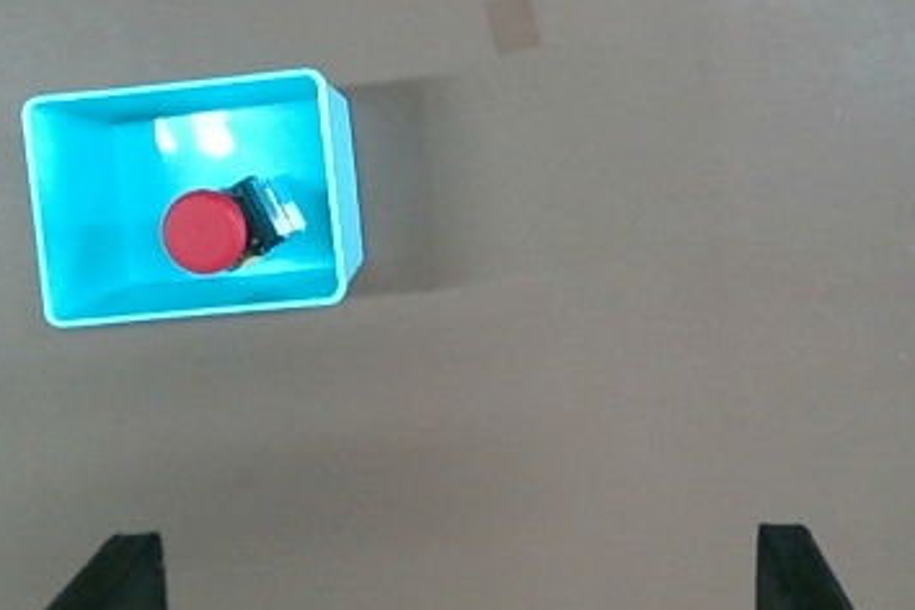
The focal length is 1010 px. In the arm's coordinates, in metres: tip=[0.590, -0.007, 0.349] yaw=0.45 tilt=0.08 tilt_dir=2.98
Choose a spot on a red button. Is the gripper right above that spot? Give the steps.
Red button: pixel (205, 231)
Where the gripper would land: (557, 263)
Gap right in the picture ≈ -0.154 m
Gap up in the picture ≈ 0.027 m
Picture right, in the arm's axes = (cos(yaw), sin(yaw)) = (cos(0.45), sin(0.45)) = (0.900, 0.435)
Picture up, in the arm's axes = (-sin(yaw), cos(yaw)) = (-0.435, 0.900)
Move = gap right · picture right + gap up · picture up = -0.154 · (0.900, 0.435) + 0.027 · (-0.435, 0.900) = (-0.150, -0.043) m
New position = tip + move = (0.590, -0.007) + (-0.150, -0.043) = (0.440, -0.050) m
Distance to move = √((-0.150)² + (-0.043)²) = 0.156 m
Lined up (within 0.02 m)? 0.156 ≥ 0.02, so no
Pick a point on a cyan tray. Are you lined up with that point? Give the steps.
Cyan tray: pixel (84, 223)
Where the gripper would land: (557, 263)
Gap right in the picture ≈ -0.232 m
Gap up in the picture ≈ 0.027 m
Picture right, in the arm's axes = (cos(yaw), sin(yaw)) = (cos(0.45), sin(0.45)) = (0.900, 0.435)
Picture up, in the arm's axes = (-sin(yaw), cos(yaw)) = (-0.435, 0.900)
Move = gap right · picture right + gap up · picture up = -0.232 · (0.900, 0.435) + 0.027 · (-0.435, 0.900) = (-0.221, -0.077) m
New position = tip + move = (0.590, -0.007) + (-0.221, -0.077) = (0.369, -0.084) m
Distance to move = √((-0.221)² + (-0.077)²) = 0.234 m
Lined up (within 0.02 m)? 0.234 ≥ 0.02, so no
